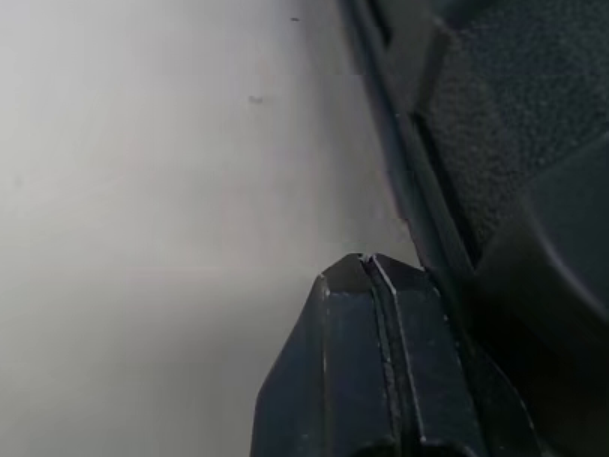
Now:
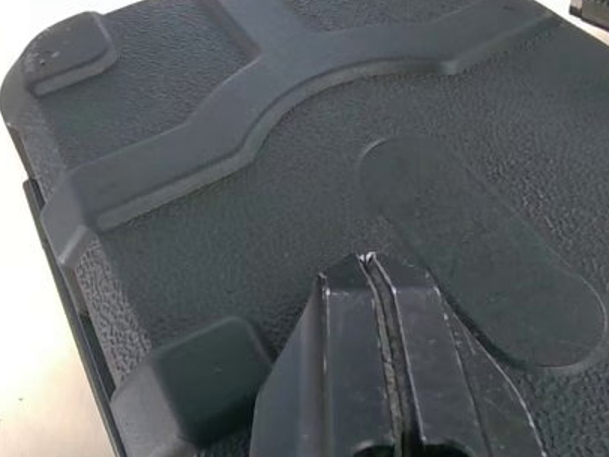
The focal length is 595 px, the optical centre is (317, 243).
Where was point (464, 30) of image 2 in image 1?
out of view
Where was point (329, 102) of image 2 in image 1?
out of view
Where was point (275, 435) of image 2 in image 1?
on the gripper
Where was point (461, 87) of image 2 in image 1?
out of view
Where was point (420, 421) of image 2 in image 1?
on the gripper
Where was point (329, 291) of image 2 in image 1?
on the gripper
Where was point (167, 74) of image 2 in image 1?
out of view
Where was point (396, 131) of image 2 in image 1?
out of view
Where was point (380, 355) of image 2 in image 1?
on the gripper
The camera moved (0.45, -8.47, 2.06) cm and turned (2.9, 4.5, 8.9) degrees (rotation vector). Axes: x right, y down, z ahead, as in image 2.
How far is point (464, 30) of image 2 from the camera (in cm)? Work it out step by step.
In image 1: out of view, so can't triangulate
Estimated depth ≈ 15.6 cm
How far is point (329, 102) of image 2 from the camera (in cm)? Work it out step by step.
In image 1: out of view, so can't triangulate
Estimated depth ≈ 13.9 cm
